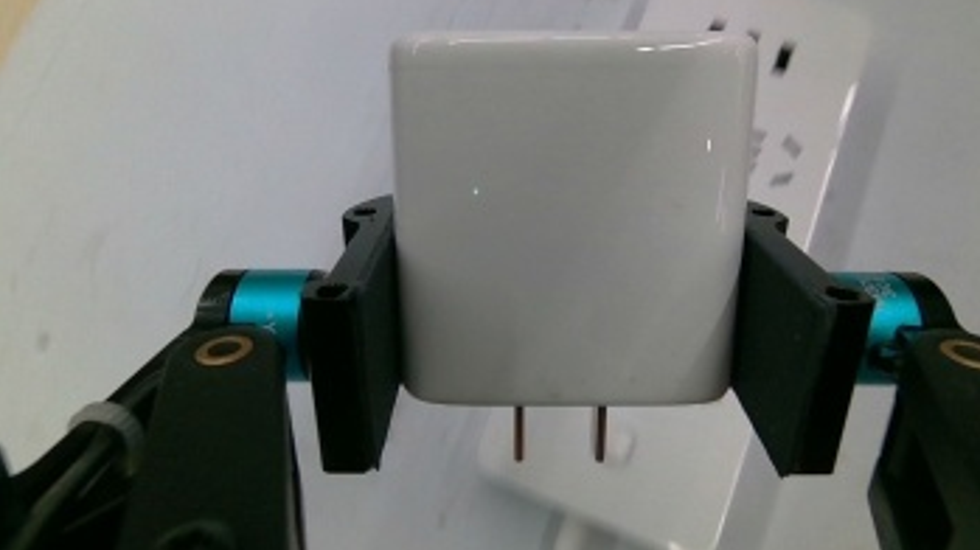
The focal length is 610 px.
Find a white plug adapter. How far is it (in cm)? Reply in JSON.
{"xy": [574, 147], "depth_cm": 8.2}
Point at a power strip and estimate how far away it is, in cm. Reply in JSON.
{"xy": [683, 486], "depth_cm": 20.3}
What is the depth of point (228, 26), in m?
0.288
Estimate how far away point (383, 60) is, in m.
0.278
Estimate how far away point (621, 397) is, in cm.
8.9
